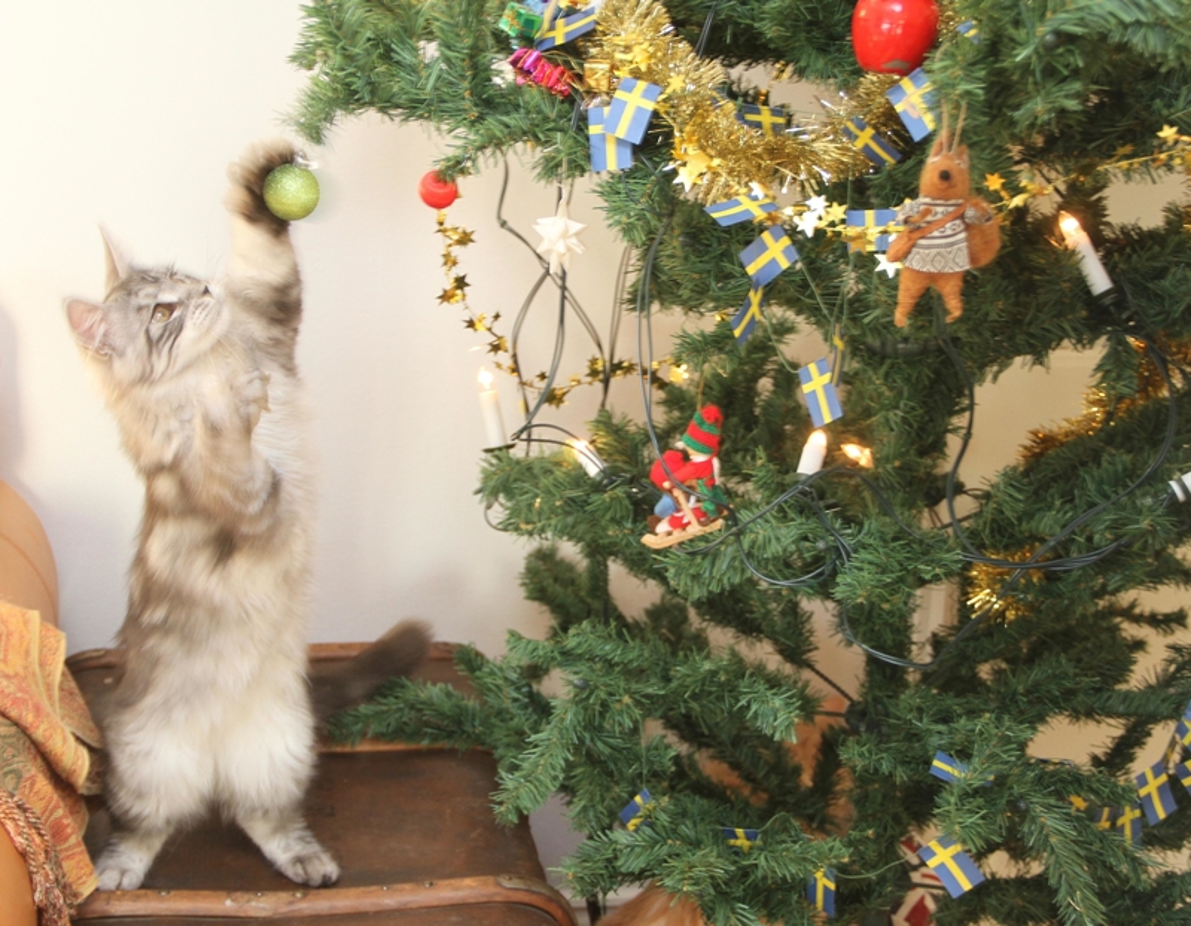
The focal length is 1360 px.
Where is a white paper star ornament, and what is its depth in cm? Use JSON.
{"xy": [559, 237], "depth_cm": 83.5}
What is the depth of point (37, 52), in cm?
100.0
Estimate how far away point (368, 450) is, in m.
1.159
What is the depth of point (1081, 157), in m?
0.739
